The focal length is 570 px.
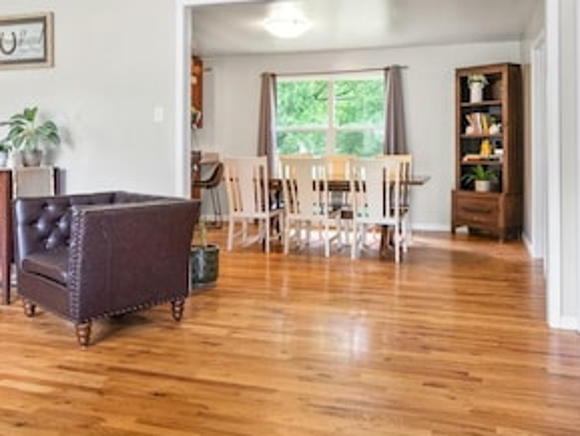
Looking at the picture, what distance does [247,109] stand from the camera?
8.01 meters

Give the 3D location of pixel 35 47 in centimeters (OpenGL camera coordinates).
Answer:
(-207, 140, -451)

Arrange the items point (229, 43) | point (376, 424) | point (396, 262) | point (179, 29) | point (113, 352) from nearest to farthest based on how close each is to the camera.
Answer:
point (376, 424)
point (113, 352)
point (179, 29)
point (396, 262)
point (229, 43)

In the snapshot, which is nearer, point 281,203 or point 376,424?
point 376,424

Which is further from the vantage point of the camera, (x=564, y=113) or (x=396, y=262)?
(x=396, y=262)

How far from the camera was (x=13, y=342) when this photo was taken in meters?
3.22

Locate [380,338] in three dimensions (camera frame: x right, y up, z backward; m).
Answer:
(0.50, -0.64, -3.23)

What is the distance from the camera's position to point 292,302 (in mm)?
3955

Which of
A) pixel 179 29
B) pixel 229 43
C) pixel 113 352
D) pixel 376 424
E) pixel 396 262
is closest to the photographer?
pixel 376 424

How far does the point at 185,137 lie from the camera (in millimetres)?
4231

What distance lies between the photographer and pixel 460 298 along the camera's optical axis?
403 centimetres

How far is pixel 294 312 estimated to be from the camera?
373 cm

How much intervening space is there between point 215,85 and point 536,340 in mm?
6039

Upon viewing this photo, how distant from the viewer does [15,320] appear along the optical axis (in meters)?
3.61

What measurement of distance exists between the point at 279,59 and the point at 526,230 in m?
3.90

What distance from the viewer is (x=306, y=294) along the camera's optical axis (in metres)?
4.15

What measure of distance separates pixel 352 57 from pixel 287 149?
1.55 meters

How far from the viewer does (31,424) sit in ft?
7.59

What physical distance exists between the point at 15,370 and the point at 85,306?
1.39ft

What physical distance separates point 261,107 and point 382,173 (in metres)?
3.16

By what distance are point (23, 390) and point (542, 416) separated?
7.11 ft

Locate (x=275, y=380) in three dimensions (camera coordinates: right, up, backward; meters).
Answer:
(-0.06, -0.71, -2.70)

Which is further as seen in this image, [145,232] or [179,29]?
[179,29]
